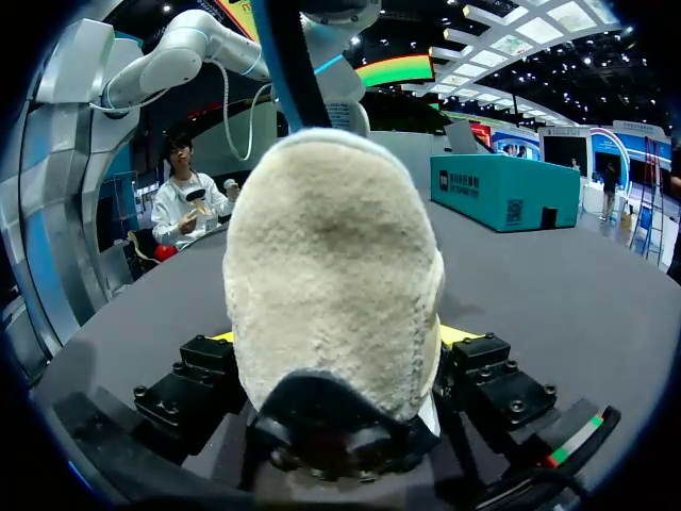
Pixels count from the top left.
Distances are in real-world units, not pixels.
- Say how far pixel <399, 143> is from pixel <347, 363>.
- 2.64 m
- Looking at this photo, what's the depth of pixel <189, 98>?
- 2.18 m
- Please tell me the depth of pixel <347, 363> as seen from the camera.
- 0.05 m
